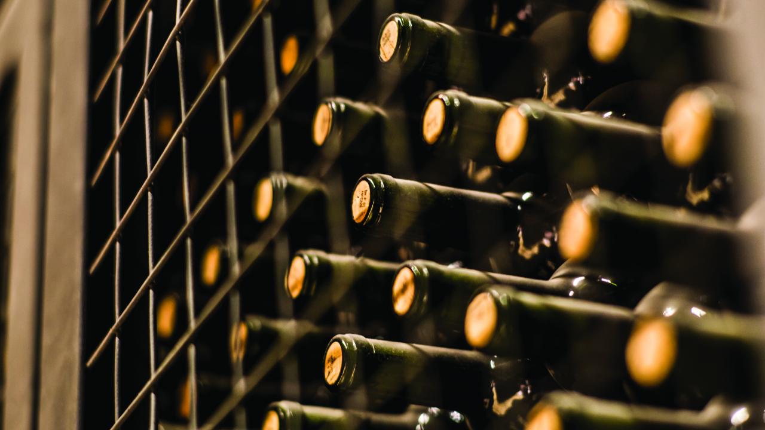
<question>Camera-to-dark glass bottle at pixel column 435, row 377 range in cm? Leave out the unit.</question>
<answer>62.9</answer>
